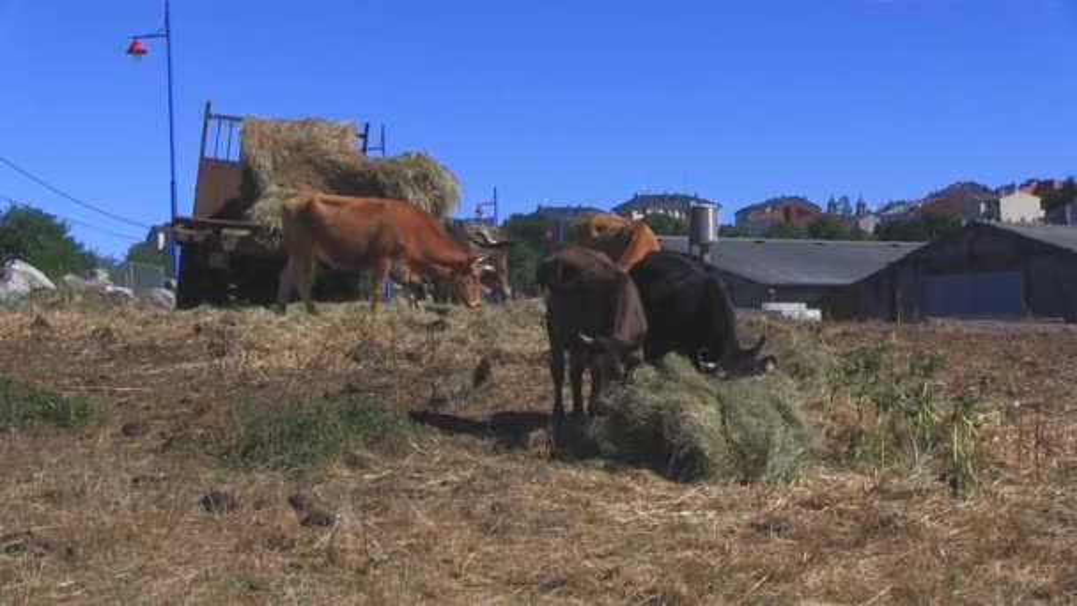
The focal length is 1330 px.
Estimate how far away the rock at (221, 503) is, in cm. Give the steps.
Endpoints: (199, 500), (238, 502)
Physical size ≈ 20.7 cm
Size in the image = √((238 - 199)² + (502 - 500)²) = 39 px
Depth = focal length · physical size / size in the image = 1330 · 20.7 / 39 = 705.9 cm
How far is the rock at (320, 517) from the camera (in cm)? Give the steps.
Endpoints: (300, 518), (335, 518)
Physical size ≈ 17.7 cm
Size in the image = 335 - 300 = 35 px
Depth = focal length · physical size / size in the image = 1330 · 17.7 / 35 = 672.6 cm
